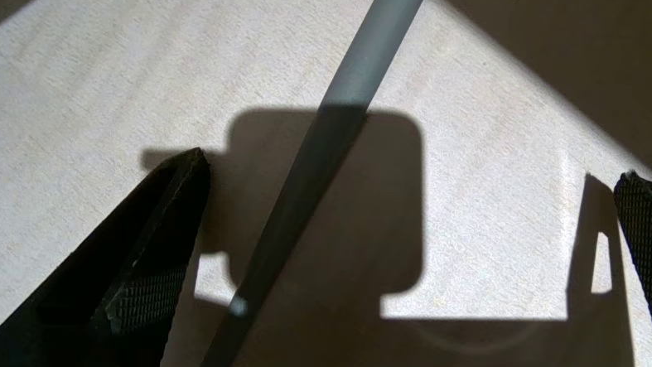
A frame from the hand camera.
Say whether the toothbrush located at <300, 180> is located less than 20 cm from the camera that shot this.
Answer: yep
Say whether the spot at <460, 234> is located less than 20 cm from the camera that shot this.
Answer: yep
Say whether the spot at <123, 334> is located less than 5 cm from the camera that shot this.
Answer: nope
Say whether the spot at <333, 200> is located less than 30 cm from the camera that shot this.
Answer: yep
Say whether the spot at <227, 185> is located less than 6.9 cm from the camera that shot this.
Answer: nope
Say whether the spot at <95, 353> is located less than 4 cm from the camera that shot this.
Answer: nope
